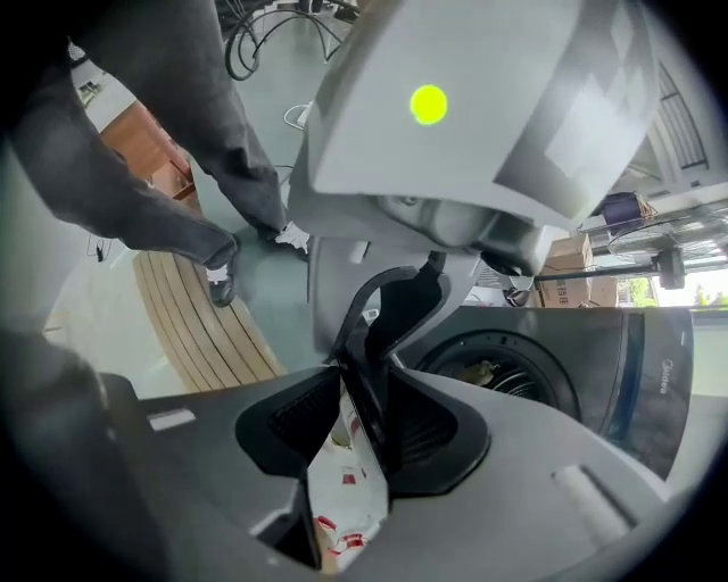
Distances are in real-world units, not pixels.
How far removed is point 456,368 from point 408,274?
1.638 ft

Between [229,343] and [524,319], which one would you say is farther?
[229,343]

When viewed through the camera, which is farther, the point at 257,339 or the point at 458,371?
the point at 257,339

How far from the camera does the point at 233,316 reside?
653 mm

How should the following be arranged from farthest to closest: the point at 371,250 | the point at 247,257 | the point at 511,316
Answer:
the point at 247,257, the point at 511,316, the point at 371,250

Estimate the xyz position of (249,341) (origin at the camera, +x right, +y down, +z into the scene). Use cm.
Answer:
(-51.6, 23.9, 66.7)

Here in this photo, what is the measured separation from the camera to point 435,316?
117mm

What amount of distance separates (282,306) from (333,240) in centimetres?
63.5

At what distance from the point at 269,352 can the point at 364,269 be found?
800mm

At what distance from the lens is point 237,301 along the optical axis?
0.656m

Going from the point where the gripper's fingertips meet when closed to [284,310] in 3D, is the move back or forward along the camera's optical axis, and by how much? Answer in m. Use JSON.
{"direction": "forward", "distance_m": 0.512}

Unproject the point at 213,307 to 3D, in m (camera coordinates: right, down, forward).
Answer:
(-0.690, 0.088, 0.629)

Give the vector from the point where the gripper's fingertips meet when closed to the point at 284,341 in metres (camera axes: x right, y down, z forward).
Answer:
(-0.304, 0.155, 0.509)

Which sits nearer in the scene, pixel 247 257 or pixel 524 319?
pixel 524 319

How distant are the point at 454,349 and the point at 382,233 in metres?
0.489

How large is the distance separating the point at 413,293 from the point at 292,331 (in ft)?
2.019

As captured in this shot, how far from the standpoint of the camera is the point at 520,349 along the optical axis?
10.75 inches

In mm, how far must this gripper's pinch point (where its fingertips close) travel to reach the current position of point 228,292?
670

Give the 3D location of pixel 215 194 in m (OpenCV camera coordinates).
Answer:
(-0.643, -0.401, 0.545)

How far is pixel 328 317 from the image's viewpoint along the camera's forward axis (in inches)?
3.73

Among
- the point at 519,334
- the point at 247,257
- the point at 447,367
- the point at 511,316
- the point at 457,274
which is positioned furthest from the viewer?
the point at 247,257

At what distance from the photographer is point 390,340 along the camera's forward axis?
5.10 inches

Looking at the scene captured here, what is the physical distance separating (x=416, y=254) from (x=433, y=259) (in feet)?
0.078

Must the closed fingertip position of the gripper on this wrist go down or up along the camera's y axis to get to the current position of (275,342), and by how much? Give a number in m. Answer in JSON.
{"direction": "down", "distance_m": 0.158}

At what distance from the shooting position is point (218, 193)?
551 mm

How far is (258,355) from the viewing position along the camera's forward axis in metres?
0.674

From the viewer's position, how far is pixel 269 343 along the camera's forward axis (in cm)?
59.9
